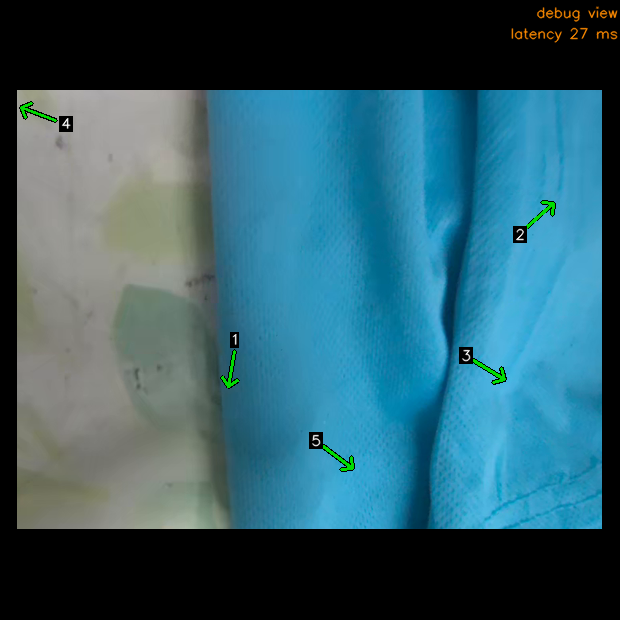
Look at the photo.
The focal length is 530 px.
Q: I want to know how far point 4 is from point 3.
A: 13.9cm
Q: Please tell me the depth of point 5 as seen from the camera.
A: 14.7cm
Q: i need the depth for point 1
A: 12.0cm
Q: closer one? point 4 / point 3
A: point 4
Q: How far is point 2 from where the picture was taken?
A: 15.1cm
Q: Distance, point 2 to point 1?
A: 10.2cm
